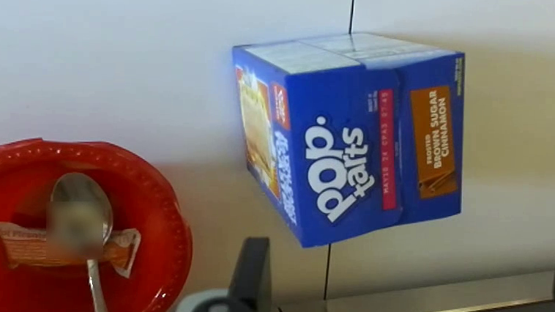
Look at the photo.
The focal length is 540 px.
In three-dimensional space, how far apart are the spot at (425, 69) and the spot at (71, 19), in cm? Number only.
22.1
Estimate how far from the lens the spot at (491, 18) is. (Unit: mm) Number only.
420
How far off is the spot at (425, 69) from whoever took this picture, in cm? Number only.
26.3
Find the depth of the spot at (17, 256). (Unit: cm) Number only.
35.4
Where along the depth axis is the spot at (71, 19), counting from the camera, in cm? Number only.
34.8
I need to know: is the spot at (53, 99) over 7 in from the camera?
yes
